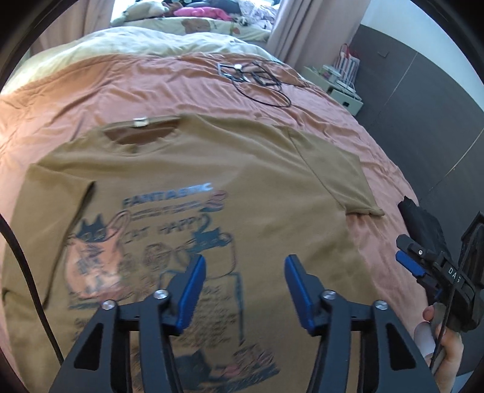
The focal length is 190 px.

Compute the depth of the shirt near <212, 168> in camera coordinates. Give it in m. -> 0.248 meters
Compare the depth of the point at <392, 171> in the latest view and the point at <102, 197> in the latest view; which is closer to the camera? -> the point at <102, 197> in the latest view
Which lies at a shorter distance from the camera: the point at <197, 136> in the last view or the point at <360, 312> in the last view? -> the point at <360, 312> in the last view
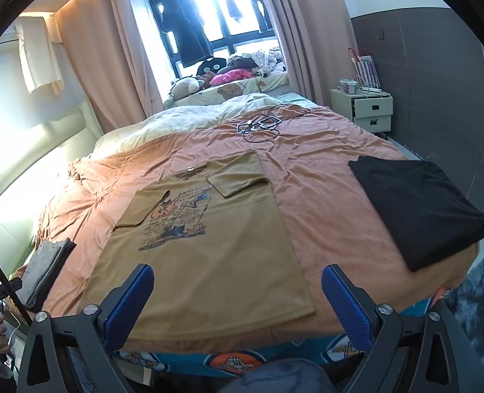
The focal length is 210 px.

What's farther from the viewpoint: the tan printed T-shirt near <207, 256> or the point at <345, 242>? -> the tan printed T-shirt near <207, 256>
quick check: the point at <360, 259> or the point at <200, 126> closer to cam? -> the point at <360, 259>
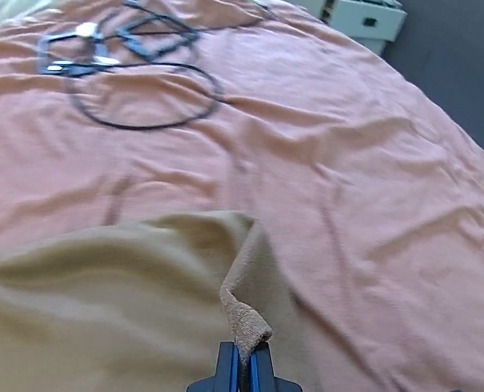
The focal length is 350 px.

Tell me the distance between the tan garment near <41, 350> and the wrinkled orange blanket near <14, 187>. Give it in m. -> 0.158 meters
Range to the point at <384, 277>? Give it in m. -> 0.252 meters
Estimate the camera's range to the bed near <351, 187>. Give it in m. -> 0.313 meters
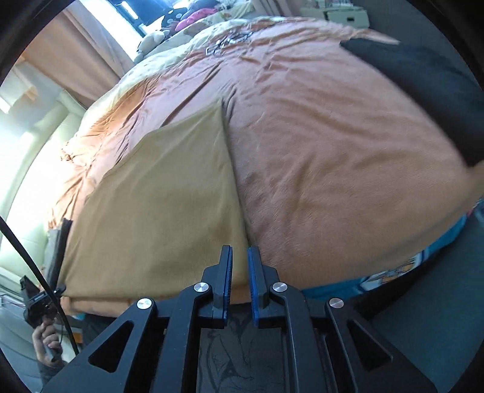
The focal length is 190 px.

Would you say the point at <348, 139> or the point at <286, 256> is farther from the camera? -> the point at <348, 139>
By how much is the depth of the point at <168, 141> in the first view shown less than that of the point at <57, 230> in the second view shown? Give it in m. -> 0.510 meters
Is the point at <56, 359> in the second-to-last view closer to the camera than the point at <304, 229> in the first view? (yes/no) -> yes
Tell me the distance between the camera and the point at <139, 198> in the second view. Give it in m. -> 0.760 meters
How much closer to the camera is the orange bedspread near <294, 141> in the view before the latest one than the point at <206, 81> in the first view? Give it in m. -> 0.084 meters
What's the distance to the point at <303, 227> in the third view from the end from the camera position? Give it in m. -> 0.422 meters
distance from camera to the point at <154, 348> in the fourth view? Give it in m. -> 0.055 meters
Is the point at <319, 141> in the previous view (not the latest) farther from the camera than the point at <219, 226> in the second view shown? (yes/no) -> no
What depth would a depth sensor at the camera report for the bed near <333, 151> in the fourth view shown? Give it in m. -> 0.214 meters
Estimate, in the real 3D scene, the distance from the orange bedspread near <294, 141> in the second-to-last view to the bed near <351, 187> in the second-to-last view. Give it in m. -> 0.069 meters
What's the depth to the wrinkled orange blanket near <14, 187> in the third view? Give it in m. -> 0.262 meters
